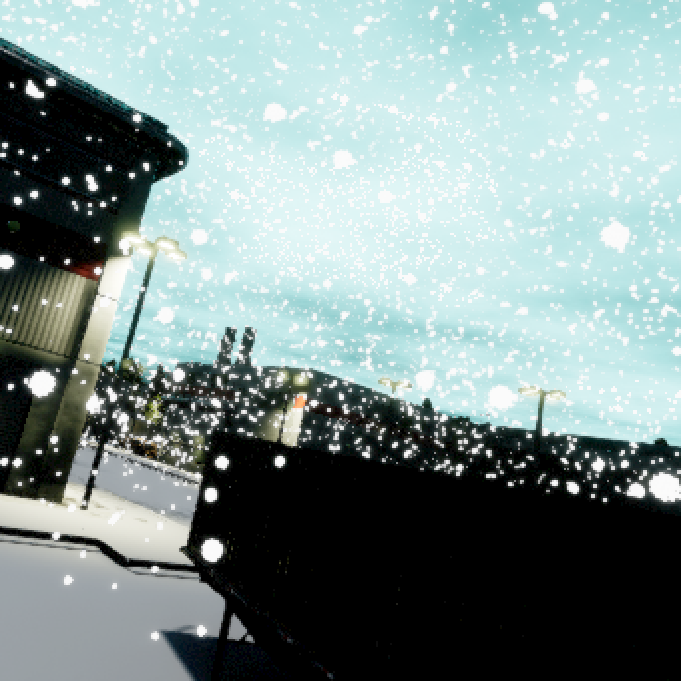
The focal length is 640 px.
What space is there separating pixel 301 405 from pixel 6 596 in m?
43.2

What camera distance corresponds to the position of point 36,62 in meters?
21.0

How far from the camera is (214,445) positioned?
40.4ft

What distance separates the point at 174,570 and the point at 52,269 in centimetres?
1140

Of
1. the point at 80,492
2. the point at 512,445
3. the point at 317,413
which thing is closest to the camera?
the point at 80,492

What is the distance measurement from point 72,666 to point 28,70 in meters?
18.6

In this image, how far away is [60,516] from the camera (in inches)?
755

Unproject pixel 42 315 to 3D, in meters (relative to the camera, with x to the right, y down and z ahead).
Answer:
(-10.60, -0.88, 21.35)

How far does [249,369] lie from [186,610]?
1880 inches

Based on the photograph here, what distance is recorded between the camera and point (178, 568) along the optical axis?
16.9 m

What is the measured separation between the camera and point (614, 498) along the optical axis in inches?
1956

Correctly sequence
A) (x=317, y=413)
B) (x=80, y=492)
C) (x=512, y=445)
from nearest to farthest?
(x=80, y=492), (x=317, y=413), (x=512, y=445)

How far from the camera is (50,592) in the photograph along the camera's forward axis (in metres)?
12.2

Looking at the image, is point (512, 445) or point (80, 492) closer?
point (80, 492)

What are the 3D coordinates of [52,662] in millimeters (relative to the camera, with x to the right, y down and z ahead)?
(-4119, 4528, 9050)

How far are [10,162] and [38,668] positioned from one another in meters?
17.5

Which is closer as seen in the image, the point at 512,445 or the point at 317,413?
the point at 317,413

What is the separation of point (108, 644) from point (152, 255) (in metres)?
15.6

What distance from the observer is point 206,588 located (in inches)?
638

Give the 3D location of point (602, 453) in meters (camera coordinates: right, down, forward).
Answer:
(21.74, 9.19, 59.79)

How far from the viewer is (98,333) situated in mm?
22589

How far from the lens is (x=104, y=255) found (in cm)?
2292
